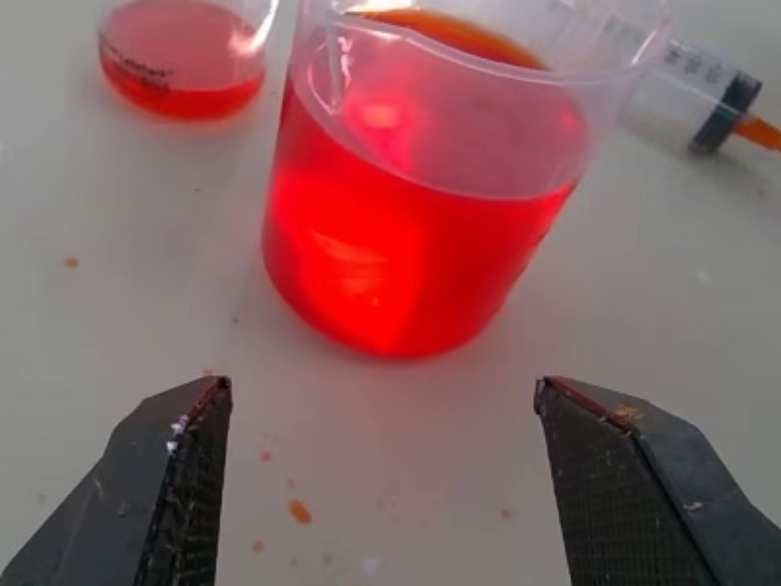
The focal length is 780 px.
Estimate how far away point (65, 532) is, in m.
0.067
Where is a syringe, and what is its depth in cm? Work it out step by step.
Pixel: (696, 96)
Edge pixels: (706, 153), (745, 72)
Span in the image = √((745 - 706)² + (153 - 72)²) = 90 px
Real span ≈ 3.8 cm
Distance from the camera = focal length × real span / span in the image = 780 × 3.8 / 90 = 32.9 cm
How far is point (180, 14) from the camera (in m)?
0.265
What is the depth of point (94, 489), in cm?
7.1
